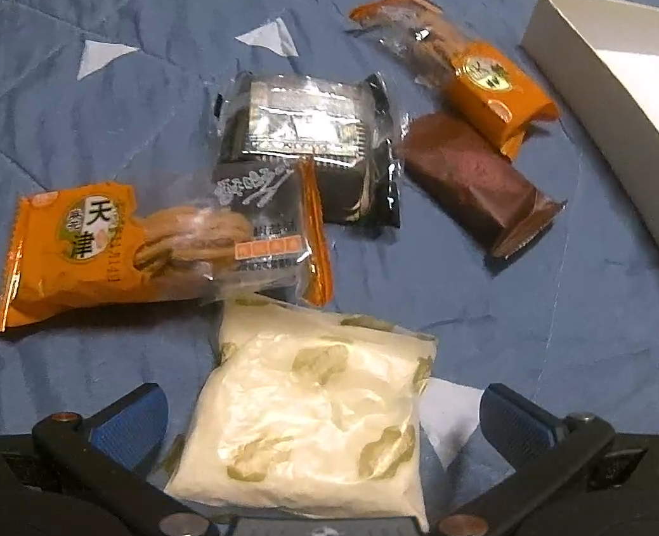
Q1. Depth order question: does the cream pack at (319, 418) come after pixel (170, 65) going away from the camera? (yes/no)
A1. No.

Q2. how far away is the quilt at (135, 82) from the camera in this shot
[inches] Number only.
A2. 8.9

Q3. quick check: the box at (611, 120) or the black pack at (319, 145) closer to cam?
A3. black pack

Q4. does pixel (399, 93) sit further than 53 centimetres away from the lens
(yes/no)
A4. No.

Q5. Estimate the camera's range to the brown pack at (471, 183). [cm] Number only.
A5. 21.3

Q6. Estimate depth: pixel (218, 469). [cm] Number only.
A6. 13.3

